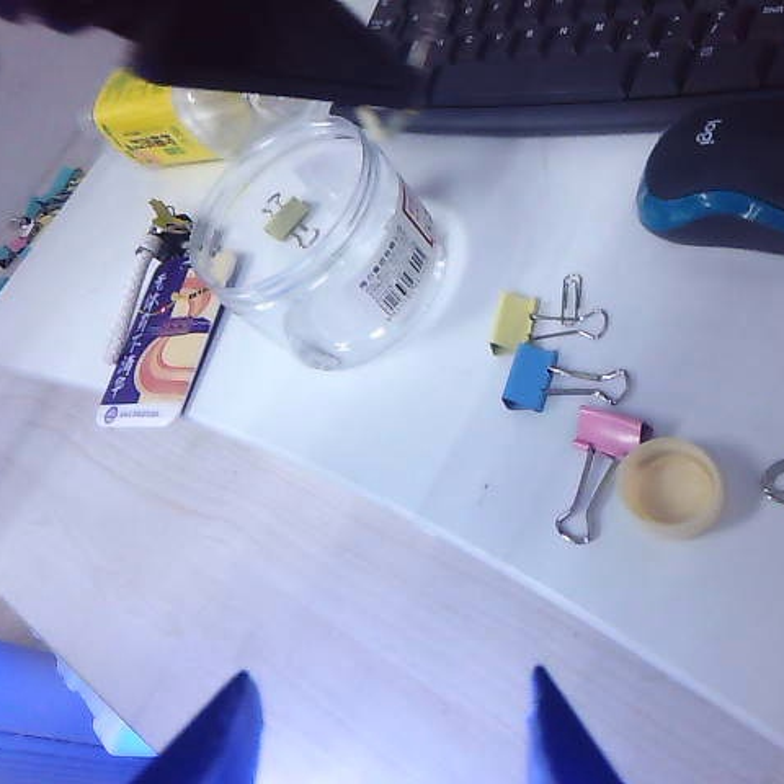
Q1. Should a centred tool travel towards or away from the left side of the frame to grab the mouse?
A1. away from

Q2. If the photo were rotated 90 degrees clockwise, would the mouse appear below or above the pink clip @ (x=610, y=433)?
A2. below

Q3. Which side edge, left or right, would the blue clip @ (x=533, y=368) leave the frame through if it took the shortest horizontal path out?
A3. right

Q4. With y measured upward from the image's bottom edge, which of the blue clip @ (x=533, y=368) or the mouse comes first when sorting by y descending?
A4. the mouse

